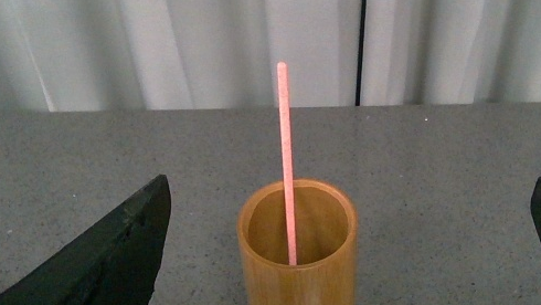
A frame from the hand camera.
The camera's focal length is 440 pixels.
[request] Align with the holder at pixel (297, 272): left or right?
[reply] Left.
[request] how far the chopstick from gripper fingers
Measure in millimeters.
[reply] About 216 mm.
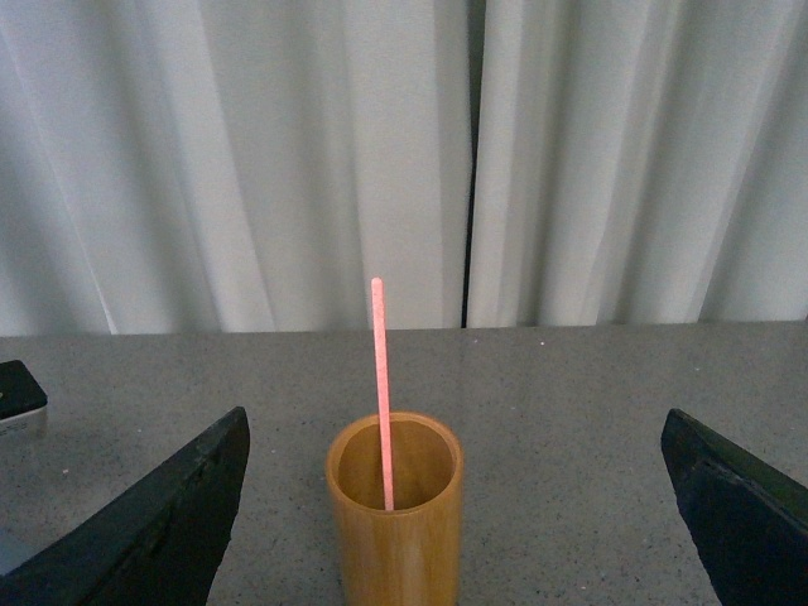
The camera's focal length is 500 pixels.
[request] Align with the chopstick: left or right?
[reply] Left.
[request] how far the holder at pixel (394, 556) from gripper fingers
Measure in millimeters.
[reply] About 205 mm.
